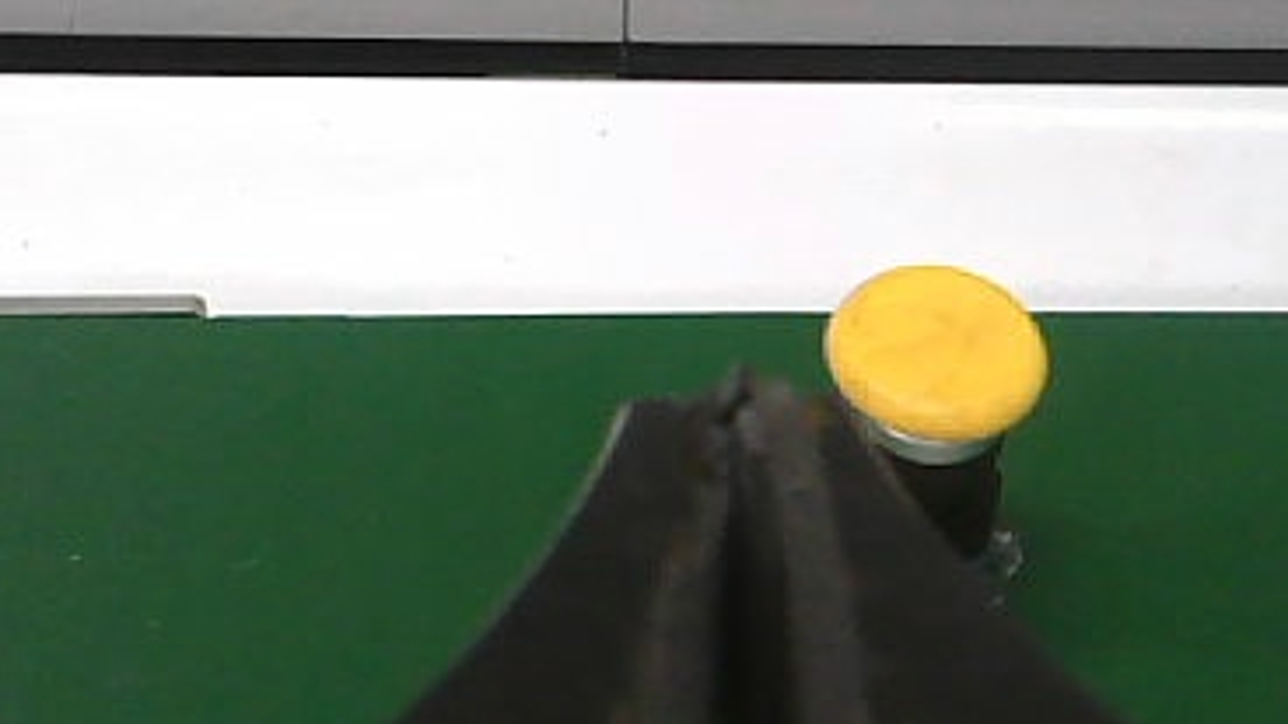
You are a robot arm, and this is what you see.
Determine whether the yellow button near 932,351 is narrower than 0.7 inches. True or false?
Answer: False.
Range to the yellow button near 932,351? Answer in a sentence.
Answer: In this image, the depth of the yellow button near 932,351 is roughly 11.6 inches.
